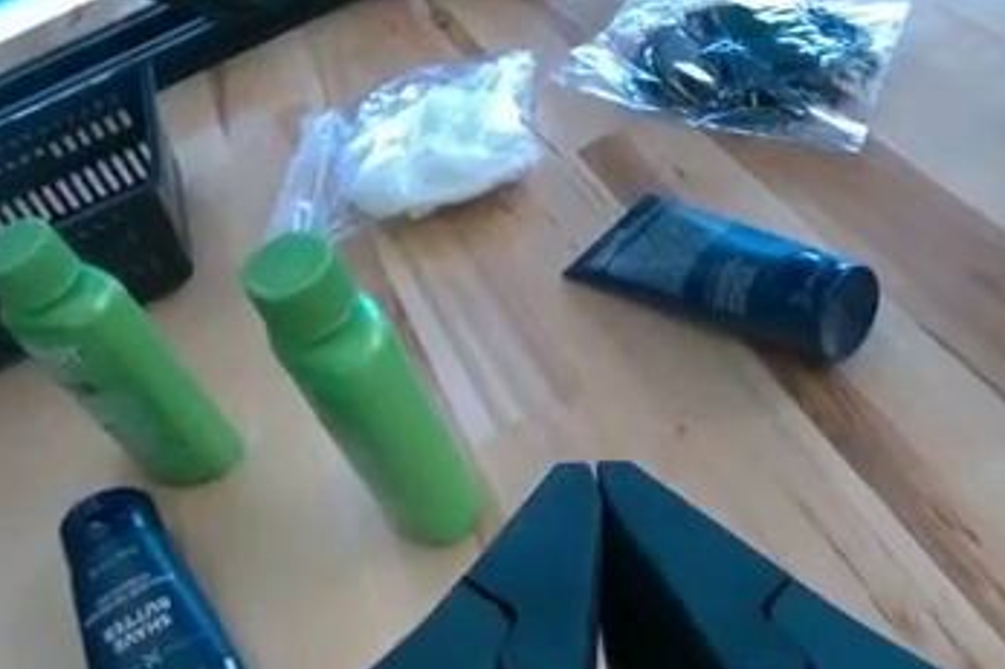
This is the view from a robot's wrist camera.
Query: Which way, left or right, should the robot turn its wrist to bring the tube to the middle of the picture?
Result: right
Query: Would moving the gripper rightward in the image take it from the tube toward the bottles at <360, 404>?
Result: no
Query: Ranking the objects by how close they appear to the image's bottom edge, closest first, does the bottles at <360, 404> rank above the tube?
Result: yes
